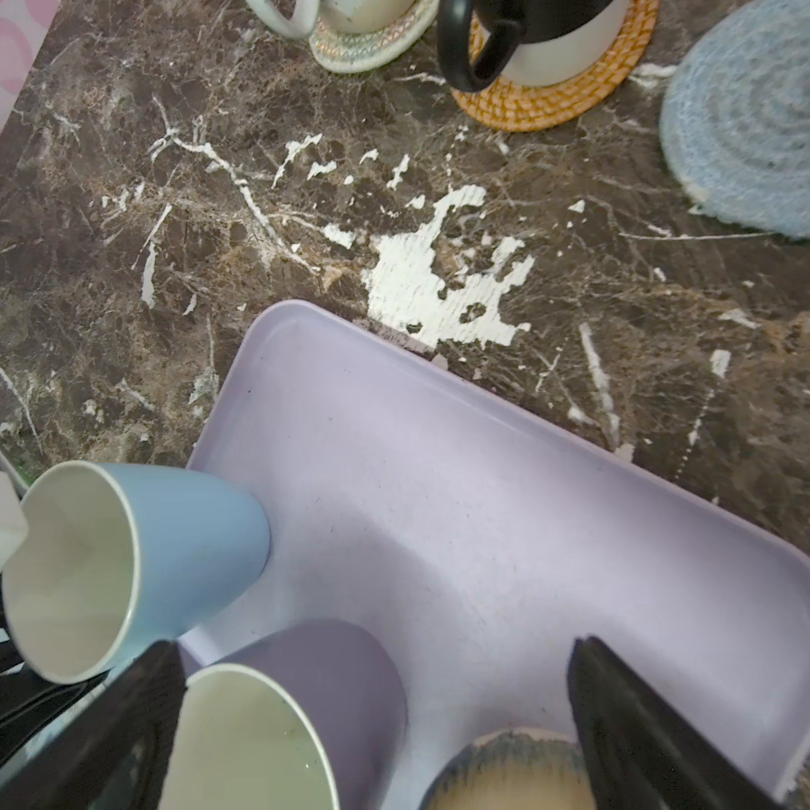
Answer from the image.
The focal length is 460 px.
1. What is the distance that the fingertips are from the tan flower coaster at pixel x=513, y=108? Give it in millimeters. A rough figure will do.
264 mm.
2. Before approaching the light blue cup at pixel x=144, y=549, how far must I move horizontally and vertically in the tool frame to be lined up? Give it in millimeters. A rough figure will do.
Left by 93 mm, down by 48 mm.
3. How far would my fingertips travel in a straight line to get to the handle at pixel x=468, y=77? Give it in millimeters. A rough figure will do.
208 mm.
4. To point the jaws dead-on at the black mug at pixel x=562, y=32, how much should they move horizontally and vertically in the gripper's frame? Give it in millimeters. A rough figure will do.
Right by 89 mm, up by 136 mm.
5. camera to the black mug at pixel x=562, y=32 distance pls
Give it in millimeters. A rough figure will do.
205 mm.
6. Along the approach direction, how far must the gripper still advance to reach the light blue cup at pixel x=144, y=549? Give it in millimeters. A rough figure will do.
83 mm.
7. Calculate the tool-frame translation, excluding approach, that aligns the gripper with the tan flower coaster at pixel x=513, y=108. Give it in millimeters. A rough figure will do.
Right by 80 mm, up by 111 mm.
